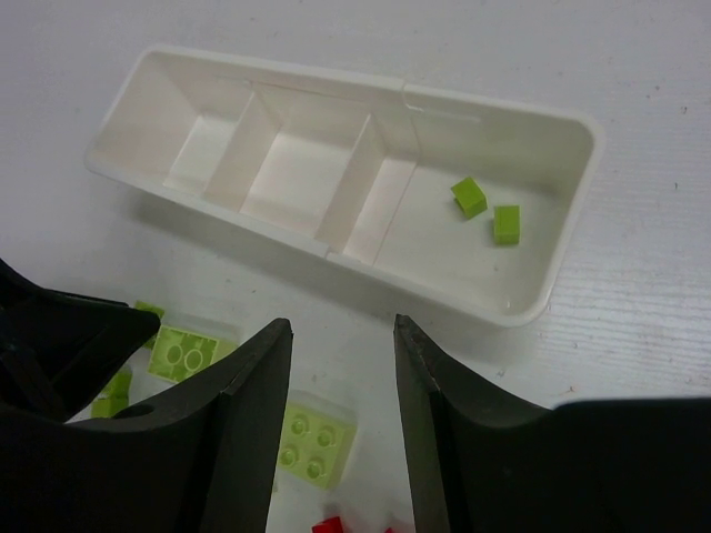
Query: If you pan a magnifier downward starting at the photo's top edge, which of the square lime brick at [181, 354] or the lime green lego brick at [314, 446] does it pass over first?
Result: the square lime brick
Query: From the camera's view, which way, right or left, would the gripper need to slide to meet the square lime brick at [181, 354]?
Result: left
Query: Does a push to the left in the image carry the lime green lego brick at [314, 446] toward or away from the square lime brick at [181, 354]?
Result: toward
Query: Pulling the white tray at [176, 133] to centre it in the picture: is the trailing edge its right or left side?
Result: left
